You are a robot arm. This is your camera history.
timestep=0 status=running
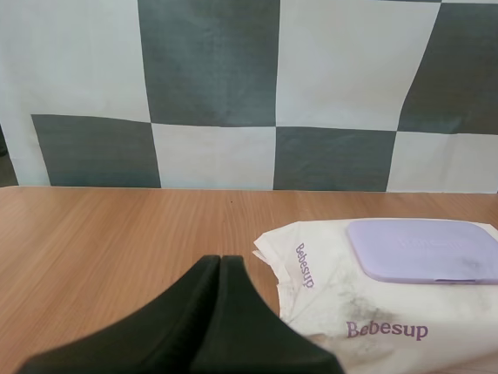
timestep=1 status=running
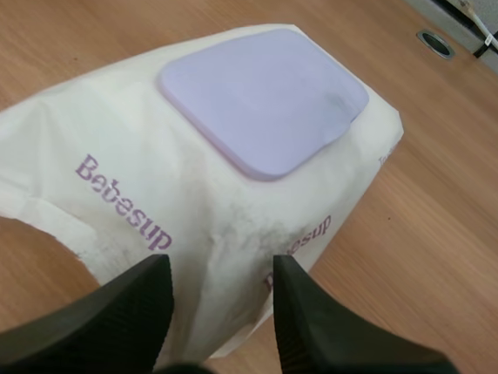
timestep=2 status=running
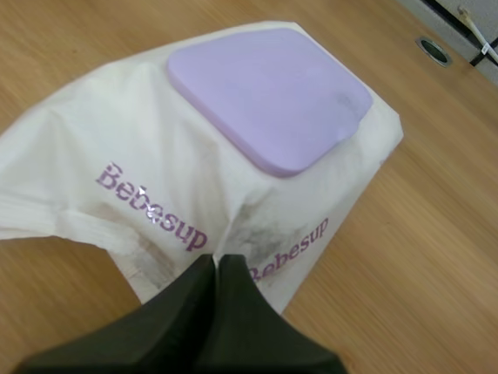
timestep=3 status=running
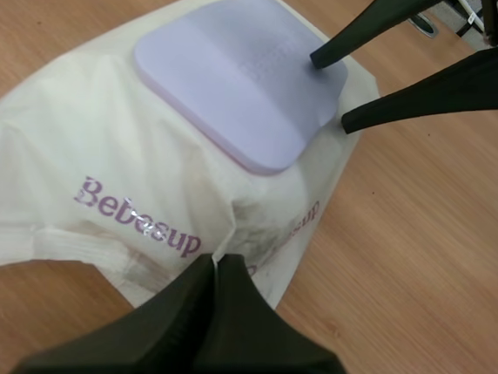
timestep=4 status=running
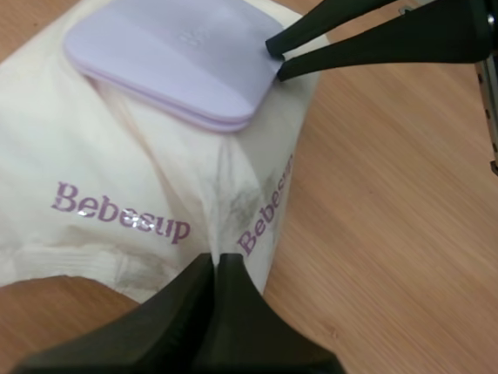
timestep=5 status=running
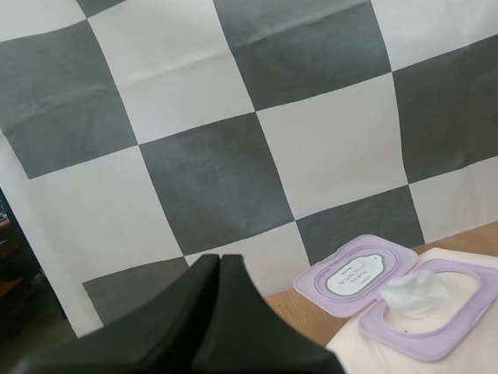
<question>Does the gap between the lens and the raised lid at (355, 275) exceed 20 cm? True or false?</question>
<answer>True</answer>
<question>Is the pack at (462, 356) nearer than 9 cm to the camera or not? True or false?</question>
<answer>False</answer>
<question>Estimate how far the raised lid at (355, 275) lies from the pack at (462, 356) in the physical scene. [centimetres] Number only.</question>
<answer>11.3</answer>
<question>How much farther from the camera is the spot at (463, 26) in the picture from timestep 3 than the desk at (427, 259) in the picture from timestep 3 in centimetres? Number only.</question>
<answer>33.6</answer>
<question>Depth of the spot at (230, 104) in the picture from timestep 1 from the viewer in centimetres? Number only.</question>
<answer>13.7</answer>
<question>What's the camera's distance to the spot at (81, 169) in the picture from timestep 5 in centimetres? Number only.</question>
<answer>42.2</answer>
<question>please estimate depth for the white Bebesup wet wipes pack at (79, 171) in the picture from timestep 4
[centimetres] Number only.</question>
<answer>11.4</answer>
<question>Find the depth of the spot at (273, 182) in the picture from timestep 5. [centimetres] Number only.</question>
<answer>43.0</answer>
